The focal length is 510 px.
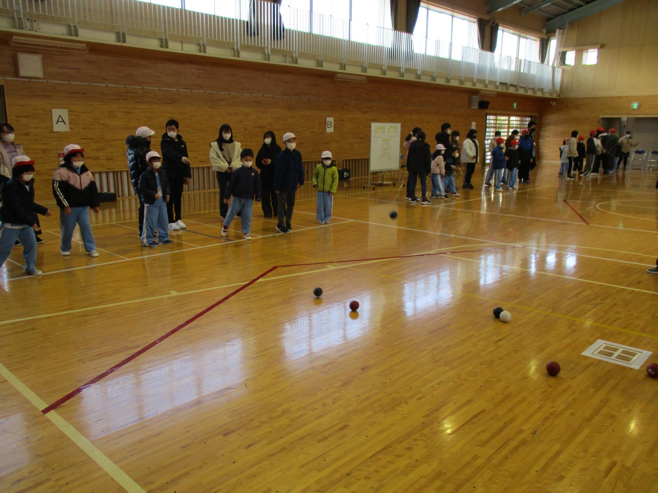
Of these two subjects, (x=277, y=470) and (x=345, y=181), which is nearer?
(x=277, y=470)

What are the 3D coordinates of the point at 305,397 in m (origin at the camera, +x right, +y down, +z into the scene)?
(-0.17, 1.10, 3.73)

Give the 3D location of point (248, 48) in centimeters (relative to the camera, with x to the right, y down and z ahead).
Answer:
(-240, -592, 1532)

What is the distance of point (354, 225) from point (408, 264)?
3216 millimetres

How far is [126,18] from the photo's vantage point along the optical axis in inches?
517

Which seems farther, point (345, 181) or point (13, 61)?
point (345, 181)

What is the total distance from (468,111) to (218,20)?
1495 cm

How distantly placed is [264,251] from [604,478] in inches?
240

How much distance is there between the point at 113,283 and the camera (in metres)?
6.52

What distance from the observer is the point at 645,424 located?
3.38 meters

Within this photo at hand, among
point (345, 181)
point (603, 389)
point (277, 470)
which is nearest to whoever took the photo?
point (277, 470)

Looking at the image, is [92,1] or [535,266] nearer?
[535,266]

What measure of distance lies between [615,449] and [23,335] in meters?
4.95

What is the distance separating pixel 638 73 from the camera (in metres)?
27.2

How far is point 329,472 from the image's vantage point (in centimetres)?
288

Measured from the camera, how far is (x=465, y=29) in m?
25.2

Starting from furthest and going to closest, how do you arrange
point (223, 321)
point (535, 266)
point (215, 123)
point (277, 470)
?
point (215, 123)
point (535, 266)
point (223, 321)
point (277, 470)

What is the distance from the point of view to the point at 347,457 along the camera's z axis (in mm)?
3010

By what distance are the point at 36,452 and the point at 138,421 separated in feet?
1.95

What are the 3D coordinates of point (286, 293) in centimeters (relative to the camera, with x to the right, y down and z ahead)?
(-51, 57, 614)

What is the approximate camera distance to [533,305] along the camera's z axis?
574cm

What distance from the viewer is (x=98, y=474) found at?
9.37 feet

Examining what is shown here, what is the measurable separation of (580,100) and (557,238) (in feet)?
79.8
